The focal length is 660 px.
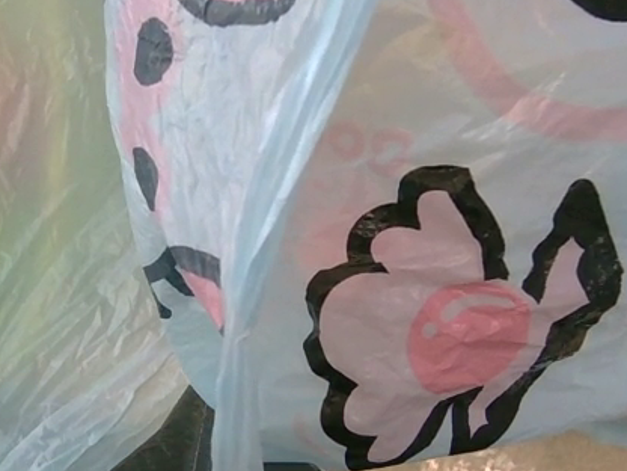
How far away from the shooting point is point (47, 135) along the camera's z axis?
203mm

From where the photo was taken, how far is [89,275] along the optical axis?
0.201 meters

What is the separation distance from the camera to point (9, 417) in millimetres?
182

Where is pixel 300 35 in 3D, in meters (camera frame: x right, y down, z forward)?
(-0.002, -0.025, 0.085)

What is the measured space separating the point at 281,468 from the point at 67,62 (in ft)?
0.532

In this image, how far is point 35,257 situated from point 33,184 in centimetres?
2.3

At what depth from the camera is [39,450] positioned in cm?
17.8

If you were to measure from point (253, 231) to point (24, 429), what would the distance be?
0.136 meters

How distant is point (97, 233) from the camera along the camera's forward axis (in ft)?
0.674

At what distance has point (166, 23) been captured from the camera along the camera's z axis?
101 millimetres

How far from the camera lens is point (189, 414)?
0.373ft

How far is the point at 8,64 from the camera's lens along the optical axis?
198mm

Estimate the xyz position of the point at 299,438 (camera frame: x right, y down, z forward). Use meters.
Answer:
(-0.002, 0.032, 0.101)

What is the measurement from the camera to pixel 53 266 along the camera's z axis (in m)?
0.200

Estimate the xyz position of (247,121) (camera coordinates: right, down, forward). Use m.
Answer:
(-0.009, -0.015, 0.091)
